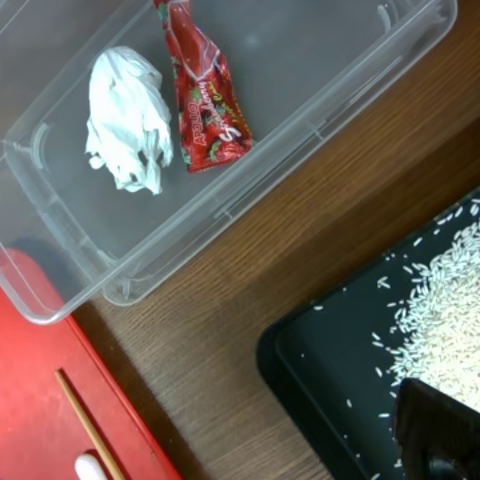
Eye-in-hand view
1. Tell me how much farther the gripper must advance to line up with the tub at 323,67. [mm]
I'd say 255 millimeters.
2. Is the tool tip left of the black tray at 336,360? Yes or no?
yes
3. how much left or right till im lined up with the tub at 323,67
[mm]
95 millimeters to the right, approximately.
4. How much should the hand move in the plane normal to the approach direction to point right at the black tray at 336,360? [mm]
Shift 105 millimeters to the right and 132 millimeters down.
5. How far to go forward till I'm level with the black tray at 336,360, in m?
Approx. 0.168 meters.
